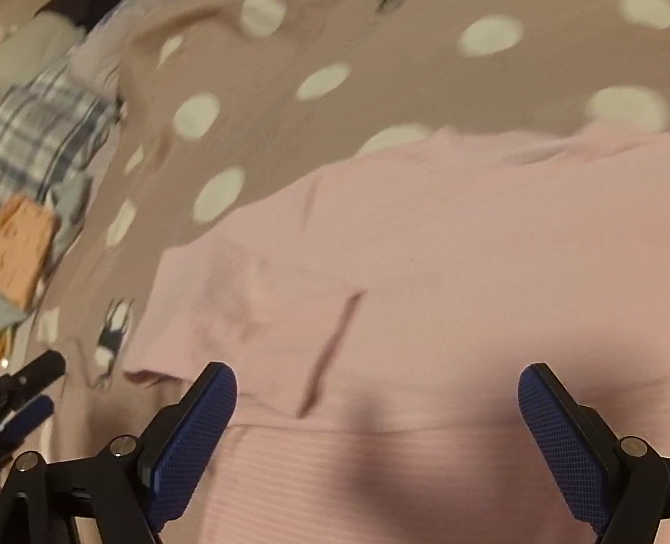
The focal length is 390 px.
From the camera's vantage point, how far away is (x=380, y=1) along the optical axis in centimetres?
41.3

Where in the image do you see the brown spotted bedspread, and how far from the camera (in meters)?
(380, 40), 0.403 meters

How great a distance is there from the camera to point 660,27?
228 millimetres

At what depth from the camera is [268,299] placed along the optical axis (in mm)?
275

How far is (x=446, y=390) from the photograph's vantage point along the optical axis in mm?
184

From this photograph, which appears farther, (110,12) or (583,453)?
(110,12)

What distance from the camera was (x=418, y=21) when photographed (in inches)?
15.07

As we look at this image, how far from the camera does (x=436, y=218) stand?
0.805 ft

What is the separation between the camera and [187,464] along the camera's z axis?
0.082m

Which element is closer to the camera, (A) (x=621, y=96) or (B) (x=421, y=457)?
(B) (x=421, y=457)

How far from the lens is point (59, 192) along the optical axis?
0.650 metres

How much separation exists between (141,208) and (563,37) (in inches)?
21.26

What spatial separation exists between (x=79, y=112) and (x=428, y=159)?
92.4cm

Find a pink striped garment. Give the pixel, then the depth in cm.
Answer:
(474,271), 21.3 cm

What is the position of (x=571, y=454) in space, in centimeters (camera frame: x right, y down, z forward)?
(5.4, 4.4, 7.1)

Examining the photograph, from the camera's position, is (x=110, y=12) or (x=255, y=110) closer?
(x=255, y=110)

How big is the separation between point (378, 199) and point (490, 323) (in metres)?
0.128

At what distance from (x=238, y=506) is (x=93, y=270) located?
1.292 ft

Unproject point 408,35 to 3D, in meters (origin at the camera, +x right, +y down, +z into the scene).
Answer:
(0.079, -0.276, 0.384)
